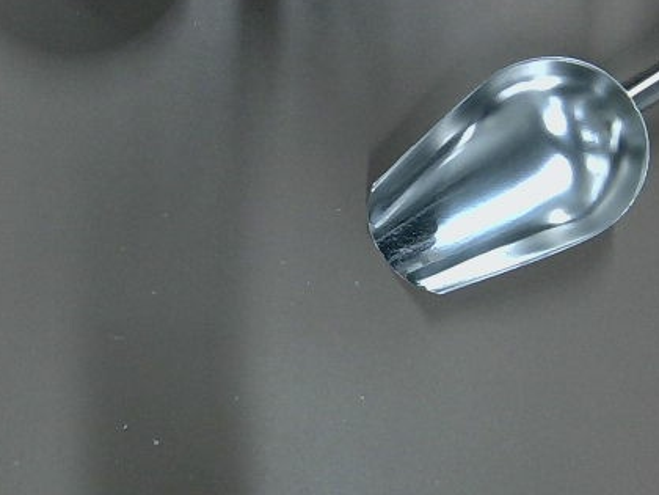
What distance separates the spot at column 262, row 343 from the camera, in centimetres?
40.7 centimeters
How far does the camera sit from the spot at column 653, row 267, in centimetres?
41.3 centimeters
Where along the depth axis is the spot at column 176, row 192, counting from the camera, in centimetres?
40.8 centimeters
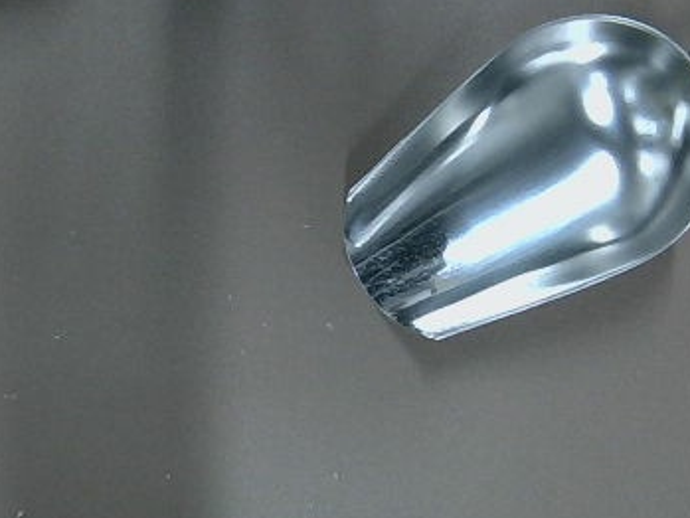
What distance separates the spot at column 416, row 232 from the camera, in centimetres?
36.7 centimeters
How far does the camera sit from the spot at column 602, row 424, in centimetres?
38.1 centimeters
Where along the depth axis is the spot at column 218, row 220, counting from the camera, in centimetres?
38.2 centimeters
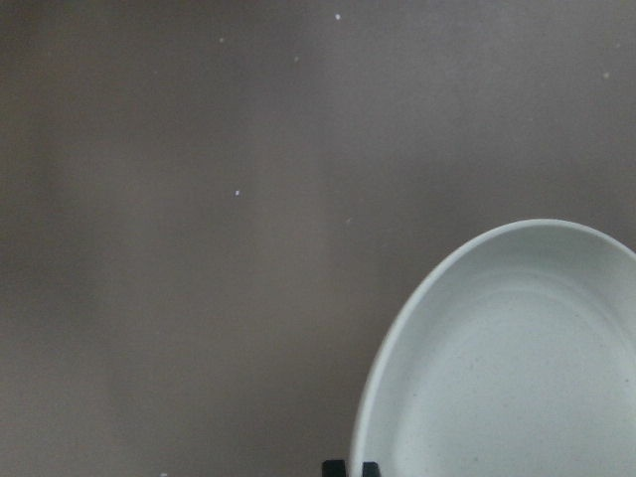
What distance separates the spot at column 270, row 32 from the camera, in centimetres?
23.2 centimeters
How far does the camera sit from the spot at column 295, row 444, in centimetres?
21.4 centimeters
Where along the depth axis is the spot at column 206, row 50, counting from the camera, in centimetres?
22.4 centimeters
